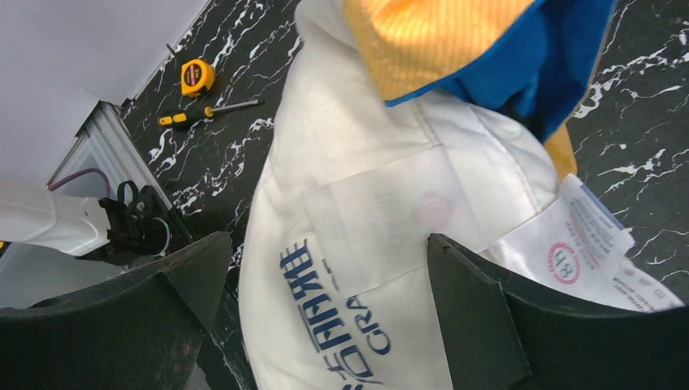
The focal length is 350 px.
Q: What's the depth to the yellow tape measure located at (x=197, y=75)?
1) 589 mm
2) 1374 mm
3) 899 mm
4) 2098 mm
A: 1
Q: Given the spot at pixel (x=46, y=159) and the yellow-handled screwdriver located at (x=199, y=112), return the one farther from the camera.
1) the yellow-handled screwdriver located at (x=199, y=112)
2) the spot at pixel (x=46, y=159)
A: 2
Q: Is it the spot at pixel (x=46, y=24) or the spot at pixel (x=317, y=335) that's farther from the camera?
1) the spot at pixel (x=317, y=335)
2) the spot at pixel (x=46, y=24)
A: 2
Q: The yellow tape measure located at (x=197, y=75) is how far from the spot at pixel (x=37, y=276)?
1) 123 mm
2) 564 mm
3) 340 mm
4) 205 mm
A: 2
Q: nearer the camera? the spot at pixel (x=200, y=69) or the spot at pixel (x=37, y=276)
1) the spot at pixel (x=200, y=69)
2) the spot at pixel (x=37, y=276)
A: 1
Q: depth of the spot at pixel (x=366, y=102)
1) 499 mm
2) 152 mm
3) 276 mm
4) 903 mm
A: 2
